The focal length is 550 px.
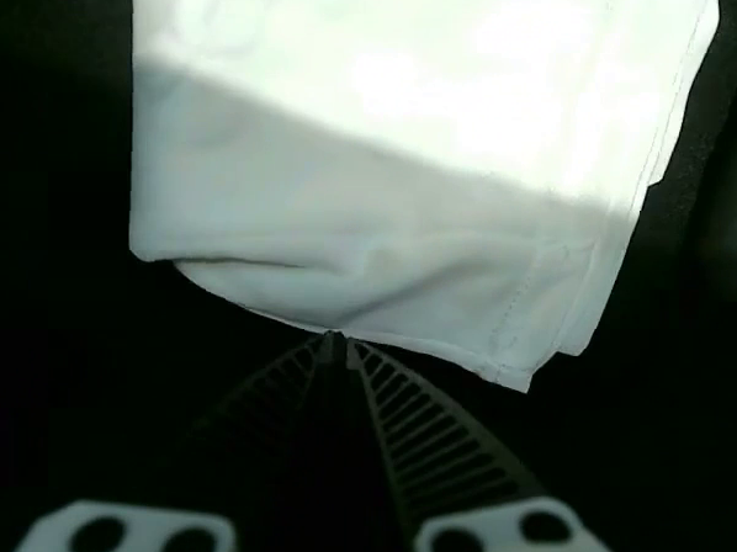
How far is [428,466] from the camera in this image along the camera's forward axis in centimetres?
8.4

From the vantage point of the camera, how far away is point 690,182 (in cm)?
19.6

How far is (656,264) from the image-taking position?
20.8 centimetres

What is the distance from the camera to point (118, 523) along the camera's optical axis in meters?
0.070

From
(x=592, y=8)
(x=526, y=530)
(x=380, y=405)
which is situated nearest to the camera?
(x=526, y=530)

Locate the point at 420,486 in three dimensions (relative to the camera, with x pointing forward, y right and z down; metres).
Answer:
(0.080, 0.008, 0.030)

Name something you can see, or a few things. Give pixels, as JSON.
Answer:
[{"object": "folded white shirt", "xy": [388, 182]}]

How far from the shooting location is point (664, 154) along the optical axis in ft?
0.623

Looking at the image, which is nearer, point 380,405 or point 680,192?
point 380,405

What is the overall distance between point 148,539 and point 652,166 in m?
0.187

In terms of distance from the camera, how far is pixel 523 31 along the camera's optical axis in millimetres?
175

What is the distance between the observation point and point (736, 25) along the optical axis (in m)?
0.176

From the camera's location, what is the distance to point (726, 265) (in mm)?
191

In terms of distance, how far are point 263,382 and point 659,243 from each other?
0.164 meters

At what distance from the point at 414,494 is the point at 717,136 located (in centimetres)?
17.6

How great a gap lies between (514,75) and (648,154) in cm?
5.5

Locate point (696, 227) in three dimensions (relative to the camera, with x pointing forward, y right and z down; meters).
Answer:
(0.199, 0.118, -0.017)

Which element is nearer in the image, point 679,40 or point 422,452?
point 422,452
